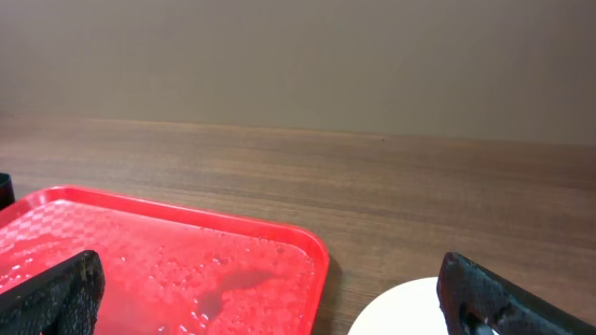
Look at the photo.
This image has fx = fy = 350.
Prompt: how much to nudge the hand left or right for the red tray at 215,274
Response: It's 5 centimetres to the left.

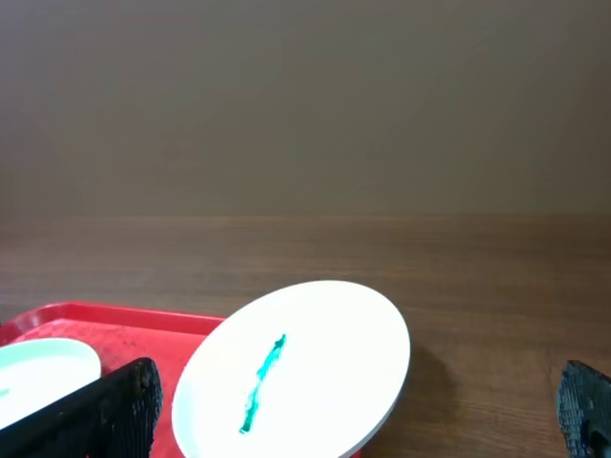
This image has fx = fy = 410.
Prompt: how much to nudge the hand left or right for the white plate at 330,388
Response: It's 2 centimetres to the left.

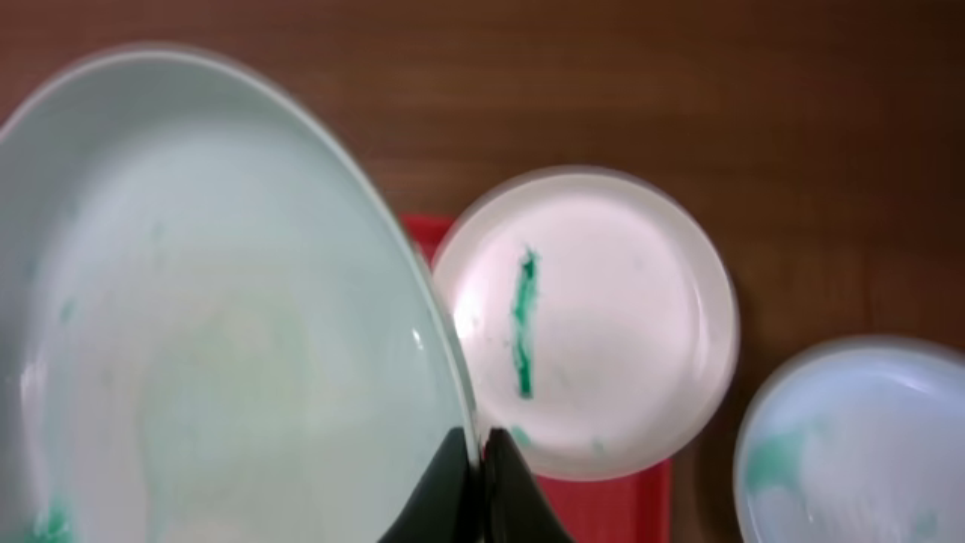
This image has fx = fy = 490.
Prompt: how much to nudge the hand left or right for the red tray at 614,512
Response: It's 8 centimetres to the right.

